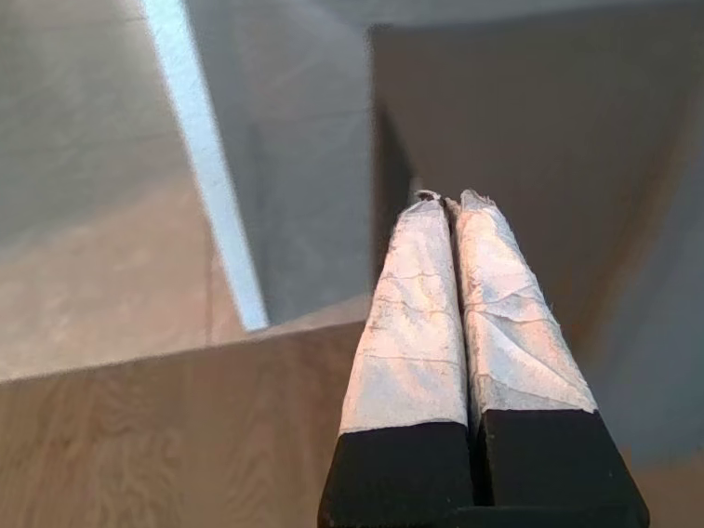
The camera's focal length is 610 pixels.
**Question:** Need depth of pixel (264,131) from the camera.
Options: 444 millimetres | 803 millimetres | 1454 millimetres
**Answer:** 1454 millimetres

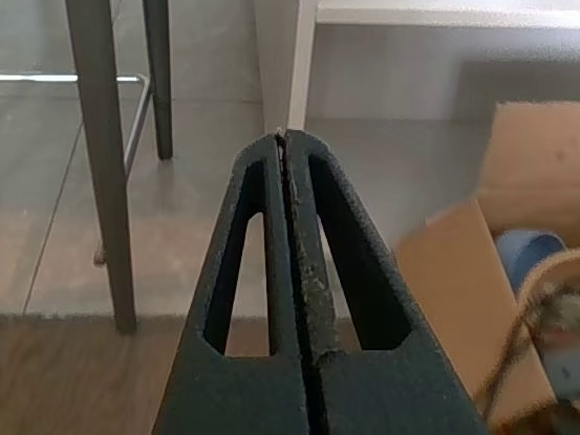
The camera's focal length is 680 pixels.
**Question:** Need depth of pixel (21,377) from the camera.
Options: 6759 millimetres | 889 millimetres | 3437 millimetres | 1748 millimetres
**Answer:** 889 millimetres

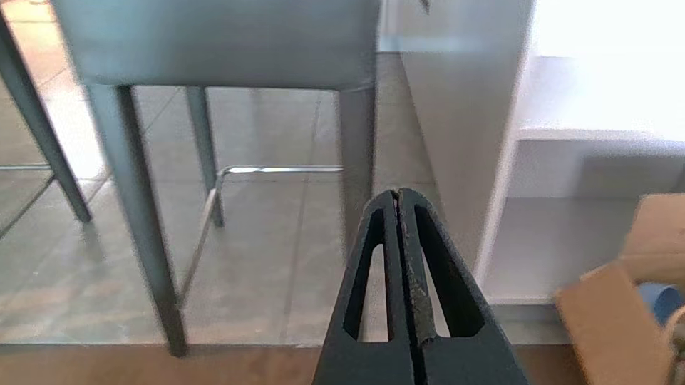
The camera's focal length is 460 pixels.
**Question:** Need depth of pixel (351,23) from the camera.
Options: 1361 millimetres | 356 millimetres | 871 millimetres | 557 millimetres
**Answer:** 557 millimetres

